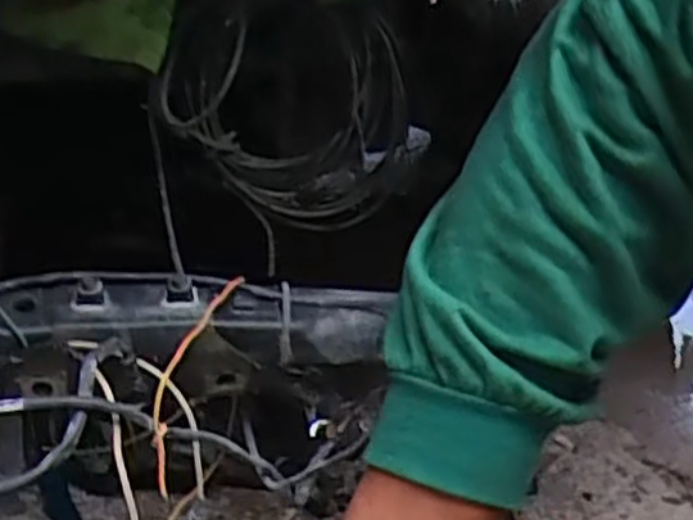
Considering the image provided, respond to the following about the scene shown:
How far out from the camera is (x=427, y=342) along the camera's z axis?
35.0cm

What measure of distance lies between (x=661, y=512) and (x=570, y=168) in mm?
617

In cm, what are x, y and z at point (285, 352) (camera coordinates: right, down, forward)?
(-3.0, 4.5, 44.1)

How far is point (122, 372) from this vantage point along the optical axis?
0.419 meters

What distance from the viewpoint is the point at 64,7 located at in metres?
0.511

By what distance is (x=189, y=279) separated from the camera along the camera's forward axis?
44.0cm

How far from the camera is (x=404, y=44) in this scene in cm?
58.4

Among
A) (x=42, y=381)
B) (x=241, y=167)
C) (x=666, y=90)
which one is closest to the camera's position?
(x=666, y=90)

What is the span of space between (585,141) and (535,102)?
0.095 feet

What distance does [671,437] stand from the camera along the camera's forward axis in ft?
3.262

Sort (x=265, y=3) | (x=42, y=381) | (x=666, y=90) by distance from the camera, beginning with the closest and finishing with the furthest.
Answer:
(x=666, y=90), (x=42, y=381), (x=265, y=3)

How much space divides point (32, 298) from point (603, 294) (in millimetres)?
264

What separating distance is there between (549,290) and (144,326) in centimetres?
19.2

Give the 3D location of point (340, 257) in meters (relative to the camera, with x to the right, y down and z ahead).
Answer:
(-0.004, -0.002, 0.641)

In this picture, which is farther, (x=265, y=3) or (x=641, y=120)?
(x=265, y=3)

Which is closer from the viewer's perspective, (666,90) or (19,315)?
(666,90)

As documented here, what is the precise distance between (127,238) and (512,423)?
118.9cm

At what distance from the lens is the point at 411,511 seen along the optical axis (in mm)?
352

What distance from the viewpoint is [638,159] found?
0.327 metres

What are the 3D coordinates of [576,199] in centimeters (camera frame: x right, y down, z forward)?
(8.4, -2.2, 33.1)

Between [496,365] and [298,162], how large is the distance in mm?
296

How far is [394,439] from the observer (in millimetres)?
356

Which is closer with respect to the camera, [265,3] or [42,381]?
[42,381]
